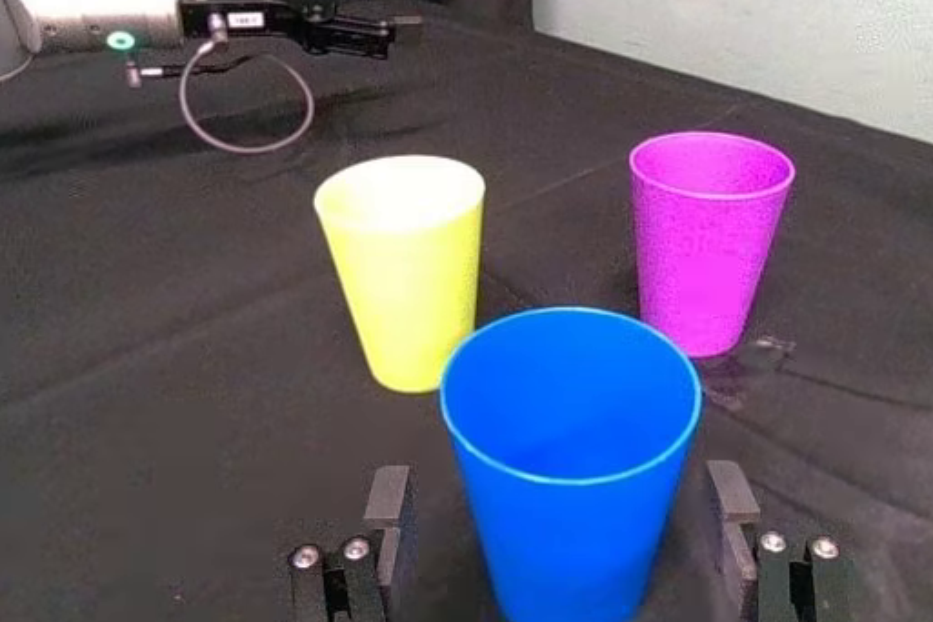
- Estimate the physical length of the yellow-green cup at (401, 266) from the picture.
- Probably 3.8 inches.
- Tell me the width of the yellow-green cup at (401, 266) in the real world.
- It's about 2.1 inches across.
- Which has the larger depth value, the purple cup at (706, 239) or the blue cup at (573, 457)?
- The purple cup, it's more distant.
